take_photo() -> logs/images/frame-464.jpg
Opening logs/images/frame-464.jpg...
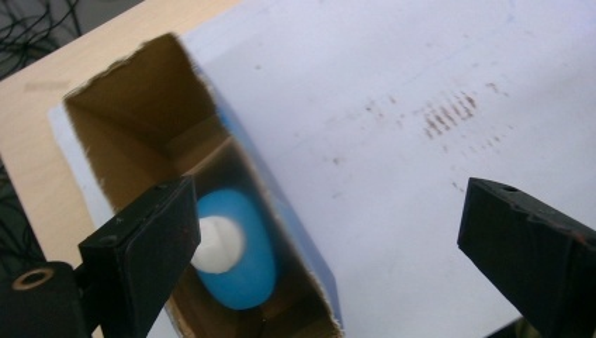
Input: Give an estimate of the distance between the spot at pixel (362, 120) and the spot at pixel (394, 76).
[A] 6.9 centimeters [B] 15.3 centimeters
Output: A
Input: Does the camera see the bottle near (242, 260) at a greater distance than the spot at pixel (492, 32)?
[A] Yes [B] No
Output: B
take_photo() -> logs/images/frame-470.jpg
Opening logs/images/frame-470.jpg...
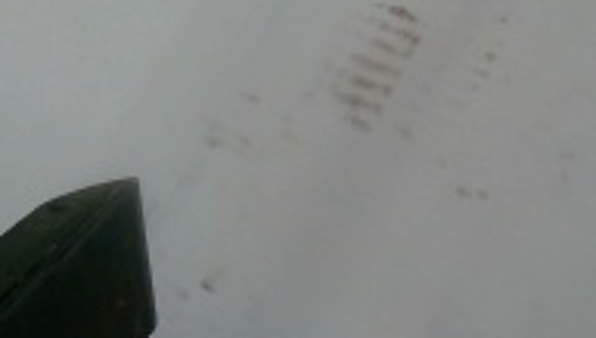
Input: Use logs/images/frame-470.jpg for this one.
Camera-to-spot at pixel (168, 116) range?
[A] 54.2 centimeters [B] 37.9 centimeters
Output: B
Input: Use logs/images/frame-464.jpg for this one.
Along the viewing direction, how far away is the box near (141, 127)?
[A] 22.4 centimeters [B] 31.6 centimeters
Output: B
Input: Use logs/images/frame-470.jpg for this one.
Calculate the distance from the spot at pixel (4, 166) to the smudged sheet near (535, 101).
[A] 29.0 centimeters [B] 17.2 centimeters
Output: A
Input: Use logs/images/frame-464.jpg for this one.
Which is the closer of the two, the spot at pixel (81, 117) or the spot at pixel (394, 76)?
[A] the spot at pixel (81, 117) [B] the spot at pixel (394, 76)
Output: A
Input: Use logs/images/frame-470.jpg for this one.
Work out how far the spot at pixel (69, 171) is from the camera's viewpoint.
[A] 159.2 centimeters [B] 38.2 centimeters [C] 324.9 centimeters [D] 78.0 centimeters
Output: B
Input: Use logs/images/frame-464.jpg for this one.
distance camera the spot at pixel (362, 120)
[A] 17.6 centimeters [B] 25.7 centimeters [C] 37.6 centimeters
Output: C
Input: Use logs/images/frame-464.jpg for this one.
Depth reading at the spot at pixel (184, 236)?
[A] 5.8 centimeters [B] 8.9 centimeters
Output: B
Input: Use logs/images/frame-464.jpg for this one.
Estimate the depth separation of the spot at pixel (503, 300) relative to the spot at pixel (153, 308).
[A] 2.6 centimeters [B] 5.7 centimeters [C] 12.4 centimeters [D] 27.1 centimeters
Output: D
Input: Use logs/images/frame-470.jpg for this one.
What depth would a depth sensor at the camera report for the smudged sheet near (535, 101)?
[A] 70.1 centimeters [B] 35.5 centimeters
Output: B
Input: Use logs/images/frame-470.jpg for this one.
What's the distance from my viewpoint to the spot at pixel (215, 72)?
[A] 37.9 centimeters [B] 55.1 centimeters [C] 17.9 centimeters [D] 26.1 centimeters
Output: A
